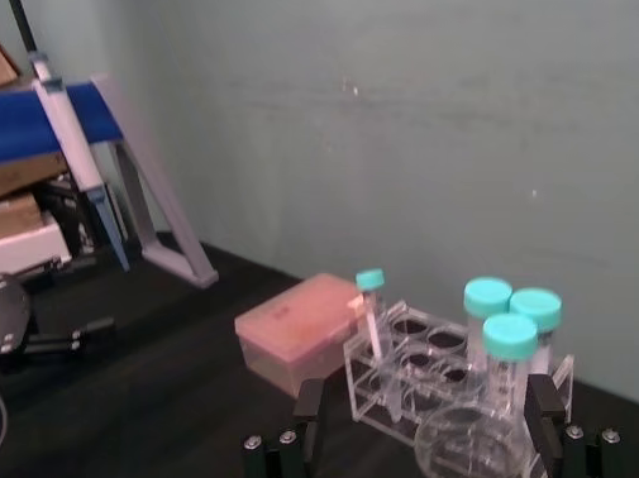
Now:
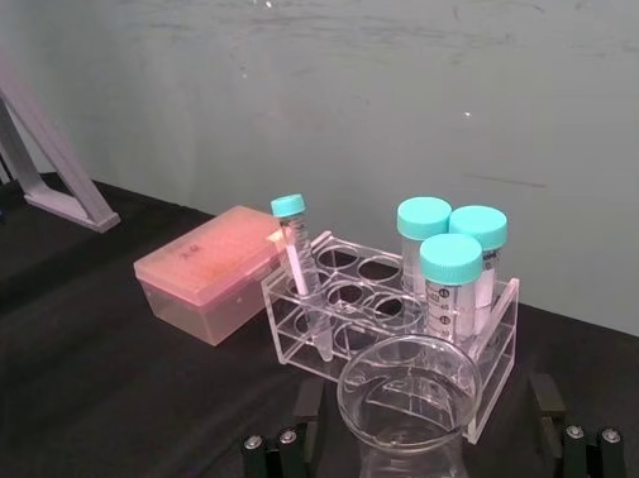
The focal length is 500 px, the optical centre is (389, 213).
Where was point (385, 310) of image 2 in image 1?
[450, 376]
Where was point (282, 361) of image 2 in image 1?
[356, 417]
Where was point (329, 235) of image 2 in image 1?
[403, 305]
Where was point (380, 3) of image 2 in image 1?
[455, 92]
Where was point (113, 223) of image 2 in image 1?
[213, 280]
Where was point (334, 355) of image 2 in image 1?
[402, 416]
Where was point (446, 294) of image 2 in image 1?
[505, 367]
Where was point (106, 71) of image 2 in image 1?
[211, 142]
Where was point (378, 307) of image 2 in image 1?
[445, 374]
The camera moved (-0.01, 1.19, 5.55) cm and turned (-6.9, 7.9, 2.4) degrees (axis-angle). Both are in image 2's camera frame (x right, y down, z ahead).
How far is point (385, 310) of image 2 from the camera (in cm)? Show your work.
Match in image 1: (450, 376)
Lens distortion: small
With the camera's turn undone = (450, 376) rotated by (6.9, -7.9, -2.4) degrees = (385, 309)
Parallax in y = 309 − 310 = -1 px, too small to triangulate
Depth by eye ≈ 40.0 cm
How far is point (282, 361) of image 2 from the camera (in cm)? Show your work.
Match in image 1: (356, 417)
Lens distortion: small
With the camera's turn undone = (356, 417) rotated by (6.9, -7.9, -2.4) degrees = (296, 355)
Parallax in x = 296 − 282 = 14 px
Pixels from centre = 296 − 389 = -93 px
Depth = (focal length × move right − pixels from centre × move ahead) ÷ parallax = (500 × (-0.01) − (-93) × 5.55) ÷ 14 = (-5 − (-516.15)) ÷ 14 = 511.15 ÷ 14 = 36.5 cm
